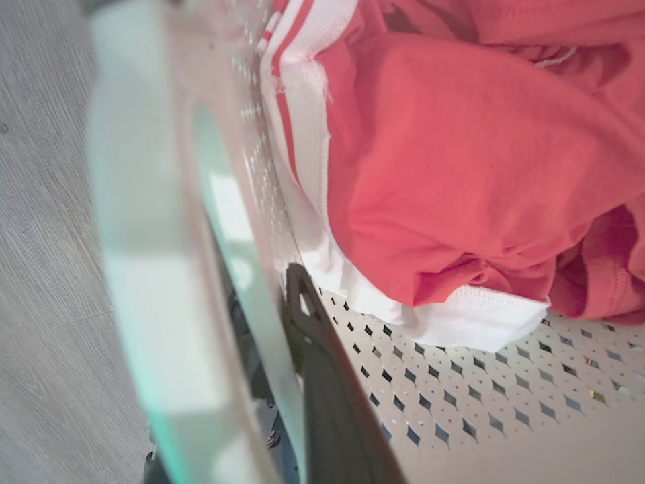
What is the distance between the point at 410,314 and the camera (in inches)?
6.87

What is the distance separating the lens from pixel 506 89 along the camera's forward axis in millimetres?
118

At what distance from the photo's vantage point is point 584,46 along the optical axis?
121mm

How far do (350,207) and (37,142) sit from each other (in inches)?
14.00

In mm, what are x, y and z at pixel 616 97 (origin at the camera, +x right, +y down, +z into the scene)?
(104, -51, 122)

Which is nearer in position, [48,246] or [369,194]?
[369,194]

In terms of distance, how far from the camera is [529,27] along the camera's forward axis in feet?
0.362

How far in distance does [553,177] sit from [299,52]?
10.5 centimetres

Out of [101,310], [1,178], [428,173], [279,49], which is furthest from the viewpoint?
[101,310]

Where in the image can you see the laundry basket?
(460, 403)

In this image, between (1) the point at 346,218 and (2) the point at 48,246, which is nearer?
(1) the point at 346,218

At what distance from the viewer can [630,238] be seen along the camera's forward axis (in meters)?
0.163

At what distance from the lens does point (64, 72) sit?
0.278 metres

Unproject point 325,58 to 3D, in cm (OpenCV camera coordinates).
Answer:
(0.1, -6.4, 11.3)

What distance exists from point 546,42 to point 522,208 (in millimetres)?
59

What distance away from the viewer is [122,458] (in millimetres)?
482

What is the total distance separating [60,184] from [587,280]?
1.441 ft

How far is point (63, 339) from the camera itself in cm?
38.3
